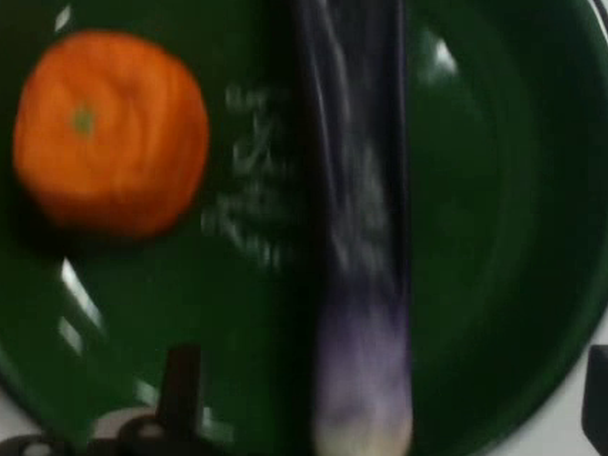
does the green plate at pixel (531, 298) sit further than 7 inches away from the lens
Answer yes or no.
Yes

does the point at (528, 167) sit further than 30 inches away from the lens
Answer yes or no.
No

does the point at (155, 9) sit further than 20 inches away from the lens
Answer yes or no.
No

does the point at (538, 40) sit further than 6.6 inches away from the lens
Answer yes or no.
Yes

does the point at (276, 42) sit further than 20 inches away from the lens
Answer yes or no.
No

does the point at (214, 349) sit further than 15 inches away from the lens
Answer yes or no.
No

